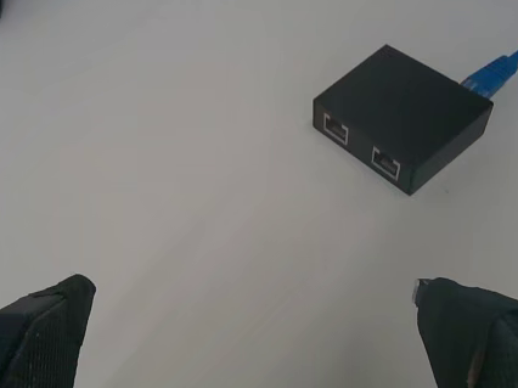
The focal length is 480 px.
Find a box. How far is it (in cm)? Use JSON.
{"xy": [404, 118], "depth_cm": 19.4}
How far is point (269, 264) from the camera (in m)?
0.192
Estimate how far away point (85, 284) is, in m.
0.103
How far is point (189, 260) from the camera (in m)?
0.200
